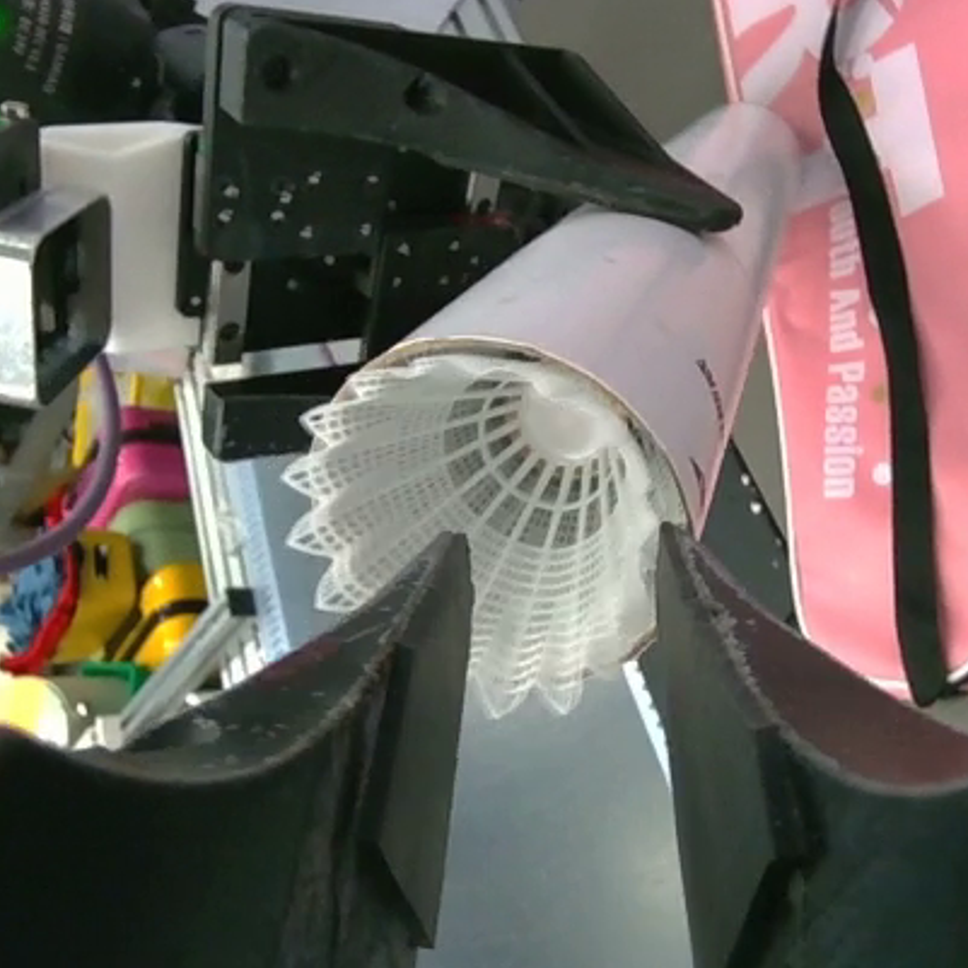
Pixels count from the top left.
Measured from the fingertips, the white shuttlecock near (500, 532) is 3.3 cm away.
